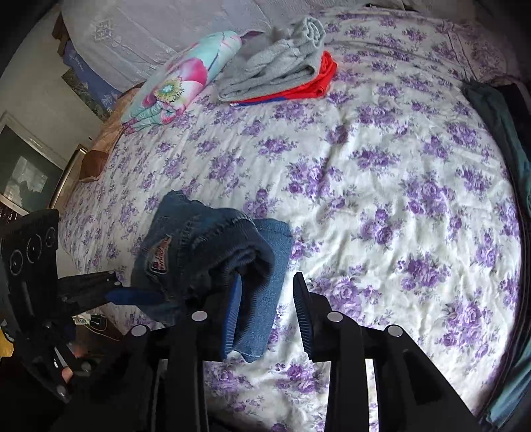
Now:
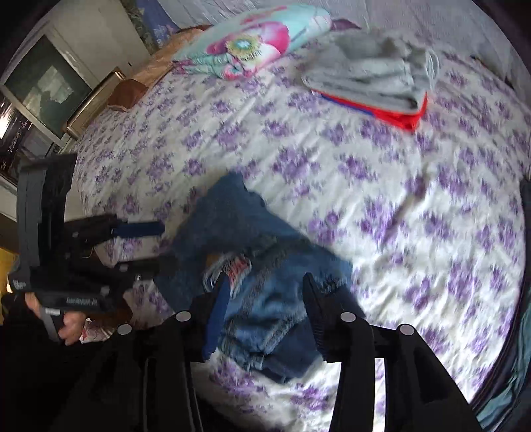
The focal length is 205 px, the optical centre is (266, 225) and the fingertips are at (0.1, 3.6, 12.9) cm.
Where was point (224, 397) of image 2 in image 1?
[214, 397]
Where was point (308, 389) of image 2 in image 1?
[291, 369]
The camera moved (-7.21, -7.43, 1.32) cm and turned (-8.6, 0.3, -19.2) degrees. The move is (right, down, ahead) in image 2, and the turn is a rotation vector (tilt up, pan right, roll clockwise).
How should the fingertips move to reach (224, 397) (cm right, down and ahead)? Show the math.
In image 1: (214, 397)
Lens distortion: too large to triangulate
Estimated depth ≈ 19.5 cm
Right of the camera ≈ -5.5 cm
Down from the camera ≈ 22.7 cm
From the fingertips = (right, down, depth) − fingertips = (-5.5, 22.7, 19.5) − (0.1, 3.6, 12.9) = (-5.6, 19.1, 6.6) cm
Between the fingers? no
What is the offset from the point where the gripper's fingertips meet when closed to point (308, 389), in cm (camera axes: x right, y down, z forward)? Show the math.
In image 1: (291, 369)
Lens distortion: too large to triangulate
Estimated depth ≈ 18.4 cm
Right of the camera ≈ 5.1 cm
Down from the camera ≈ 19.8 cm
From the fingertips = (right, down, depth) − fingertips = (5.1, 19.8, 18.4) − (0.1, 3.6, 12.9) = (5.0, 16.2, 5.5) cm
Between the fingers? no
